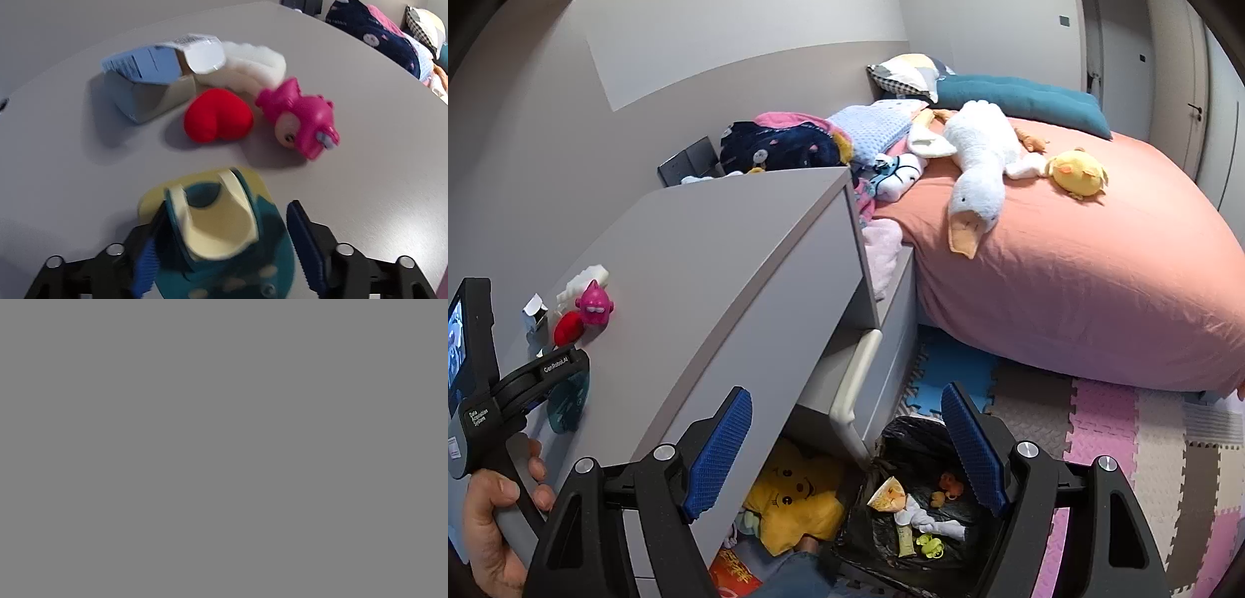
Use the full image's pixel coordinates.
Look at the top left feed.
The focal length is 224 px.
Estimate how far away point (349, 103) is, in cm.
19.4
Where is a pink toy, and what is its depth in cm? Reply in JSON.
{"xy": [304, 120], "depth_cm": 12.7}
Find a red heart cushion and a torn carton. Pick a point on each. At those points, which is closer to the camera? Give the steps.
Red heart cushion: pixel (217, 120), depth ≈ 14.5 cm
Torn carton: pixel (159, 76), depth ≈ 12.4 cm
Depths: 12.4 < 14.5
Closer: torn carton
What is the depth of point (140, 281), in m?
0.067
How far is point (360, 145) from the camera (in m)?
0.161
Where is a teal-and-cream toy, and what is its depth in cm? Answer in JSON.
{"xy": [227, 238], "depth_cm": 8.4}
